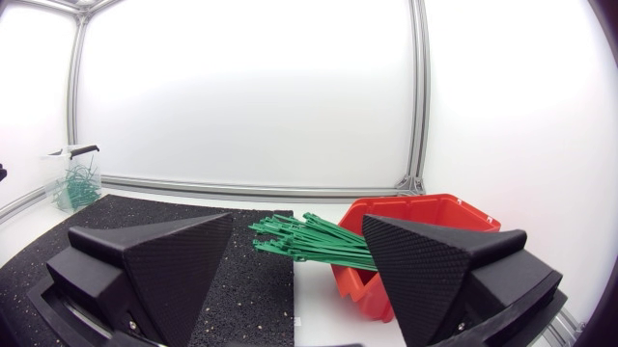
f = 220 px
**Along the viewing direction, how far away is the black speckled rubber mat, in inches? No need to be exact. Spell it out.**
ten inches

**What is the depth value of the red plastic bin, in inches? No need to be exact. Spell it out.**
eight inches

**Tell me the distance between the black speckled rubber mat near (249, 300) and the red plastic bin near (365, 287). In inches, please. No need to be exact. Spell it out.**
six inches

